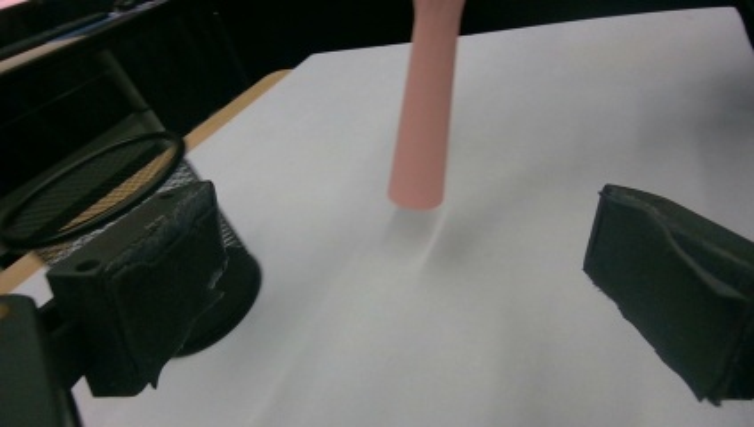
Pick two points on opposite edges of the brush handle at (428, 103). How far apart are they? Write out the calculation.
Real span ~ 2.4 cm
Edge pixels: (403, 101), (451, 106)
Apparent span = sqrt((451 - 403)**2 + (106 - 101)**2) = 48 px
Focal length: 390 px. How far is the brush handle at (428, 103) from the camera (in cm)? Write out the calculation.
Distance from the camera = focal length * real span / apparent span = 390 * 2.4 / 48 = 19.5 cm
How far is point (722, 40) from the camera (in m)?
0.335
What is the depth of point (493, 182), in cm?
26.7
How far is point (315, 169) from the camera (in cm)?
33.9
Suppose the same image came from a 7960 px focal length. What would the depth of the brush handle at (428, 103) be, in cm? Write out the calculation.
Distance from the camera = focal length * real span / apparent span = 7960 * 2.4 / 48 = 398.0 cm
